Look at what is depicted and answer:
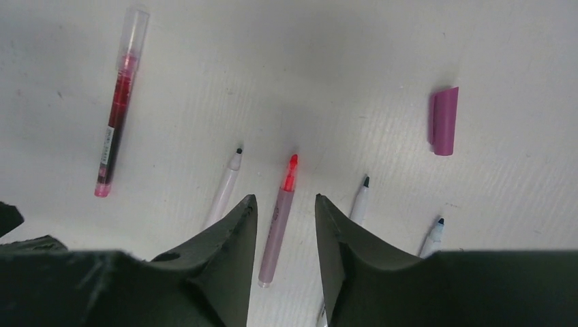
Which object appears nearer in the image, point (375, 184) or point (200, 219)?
point (375, 184)

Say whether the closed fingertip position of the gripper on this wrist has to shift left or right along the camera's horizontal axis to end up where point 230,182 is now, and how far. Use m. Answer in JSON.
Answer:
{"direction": "left", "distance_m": 0.042}

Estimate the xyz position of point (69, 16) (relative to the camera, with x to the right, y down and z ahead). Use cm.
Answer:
(-15.7, -10.7, 20.7)

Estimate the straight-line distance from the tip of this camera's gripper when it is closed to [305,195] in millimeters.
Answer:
64

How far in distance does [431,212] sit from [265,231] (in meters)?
0.12

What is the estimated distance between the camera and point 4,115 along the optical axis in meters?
0.23

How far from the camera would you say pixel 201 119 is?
0.690 ft

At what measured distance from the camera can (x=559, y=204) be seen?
19.0 cm

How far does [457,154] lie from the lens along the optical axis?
0.19m

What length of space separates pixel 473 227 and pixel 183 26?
241 mm

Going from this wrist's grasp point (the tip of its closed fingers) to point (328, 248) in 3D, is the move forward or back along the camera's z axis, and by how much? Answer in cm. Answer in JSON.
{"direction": "back", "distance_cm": 4.8}

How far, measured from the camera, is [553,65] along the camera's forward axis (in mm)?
174

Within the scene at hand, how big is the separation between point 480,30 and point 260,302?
0.802 feet

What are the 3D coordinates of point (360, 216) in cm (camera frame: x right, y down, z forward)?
(4.9, 3.6, 20.6)

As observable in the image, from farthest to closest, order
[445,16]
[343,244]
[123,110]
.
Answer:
1. [123,110]
2. [445,16]
3. [343,244]

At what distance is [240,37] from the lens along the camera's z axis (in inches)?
7.66

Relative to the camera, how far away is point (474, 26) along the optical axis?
0.17 meters

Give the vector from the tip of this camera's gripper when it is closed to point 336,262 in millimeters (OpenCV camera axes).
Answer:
(15, 11, -63)

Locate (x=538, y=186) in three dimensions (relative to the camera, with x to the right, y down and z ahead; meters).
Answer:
(0.162, 0.013, 0.190)

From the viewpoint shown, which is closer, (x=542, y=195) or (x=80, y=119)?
(x=542, y=195)

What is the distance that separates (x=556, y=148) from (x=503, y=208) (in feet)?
0.16

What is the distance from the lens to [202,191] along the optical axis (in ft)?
0.73

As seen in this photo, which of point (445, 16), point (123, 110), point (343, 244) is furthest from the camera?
point (123, 110)

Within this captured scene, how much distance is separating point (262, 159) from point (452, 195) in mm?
133

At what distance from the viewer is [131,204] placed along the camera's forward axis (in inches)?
9.20

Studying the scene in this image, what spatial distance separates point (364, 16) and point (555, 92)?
124 mm
